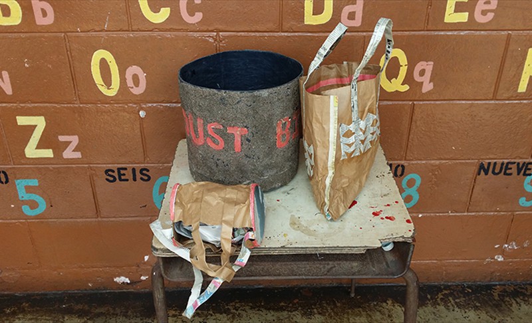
Q1. From this photo, how wide is the textured sand-coated bin? Answer in m. Answer in a sentence.
A1. It's about 0.31 m across.

Q2. narrower than 0.27 m, the brown paper bag handbag at (341,121)?
A2. Yes

Q3. What length does the folded paper bag at (216,215) have? Answer in m. Tell me briefly.
A3. Around 0.30 m, longest side.

Q4. Report the longest visible dimension of the white painted table top. Answer in m. Tell me briefly.
A4. Roughly 0.58 m at its longest.

Q5. Width across the folded paper bag at (216,215), please. Answer in m. Tell me briefly.
A5. Somewhere near 0.20 m.

Q6. Estimate the actual length of the brown paper bag handbag at (341,121). Answer in m. Answer in a sentence.
A6. It's 0.44 m long.

Q7. Tell me the distance between the folded paper bag at (216,215) and the textured sand-coated bin at (243,117). Answer in m. Answer in a sentence.
A7. My estimate is 0.23 m.

